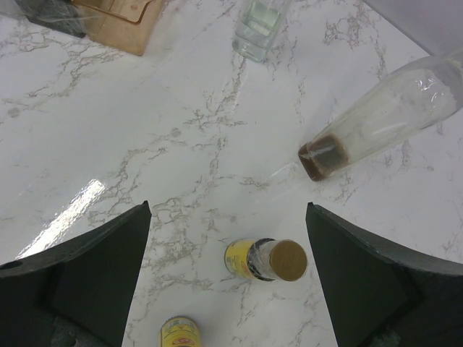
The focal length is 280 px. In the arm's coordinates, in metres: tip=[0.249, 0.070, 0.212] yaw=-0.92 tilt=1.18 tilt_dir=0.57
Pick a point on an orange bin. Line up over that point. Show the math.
Orange bin: at (121, 24)
Going straight down, the gripper lands at: (194, 241)
Offset right in the image ≈ -0.103 m
Offset up in the image ≈ 0.257 m
Image right, in the arm's axes = (cos(yaw), sin(yaw)) = (cos(-0.92), sin(-0.92)) = (0.606, -0.796)
Image up, in the arm's axes = (-sin(yaw), cos(yaw)) = (0.796, 0.606)
Move = offset right × image right + offset up × image up = -0.103 × (0.606, -0.796) + 0.257 × (0.796, 0.606) = (0.142, 0.238) m
New position = tip + move = (0.249, 0.070) + (0.142, 0.238) = (0.391, 0.308) m
Length of the move = √(0.142² + 0.238²) = 0.277 m
Lined up already (within 0.02 m)? 0.277 ≥ 0.02, so no
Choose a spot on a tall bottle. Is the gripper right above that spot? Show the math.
Tall bottle: at (422, 93)
Going straight down, the gripper lands at: (194, 241)
Offset right in the image ≈ 0.153 m
Offset up in the image ≈ 0.096 m
Image right, in the arm's axes = (cos(yaw), sin(yaw)) = (cos(-0.92), sin(-0.92)) = (0.606, -0.796)
Image up, in the arm's axes = (-sin(yaw), cos(yaw)) = (0.796, 0.606)
Move = offset right × image right + offset up × image up = 0.153 × (0.606, -0.796) + 0.096 × (0.796, 0.606) = (0.169, -0.064) m
New position = tip + move = (0.249, 0.070) + (0.169, -0.064) = (0.418, 0.006) m
Length of the move = √(0.169² + (-0.064)²) = 0.181 m
Lined up (within 0.02 m)? 0.181 ≥ 0.02, so no
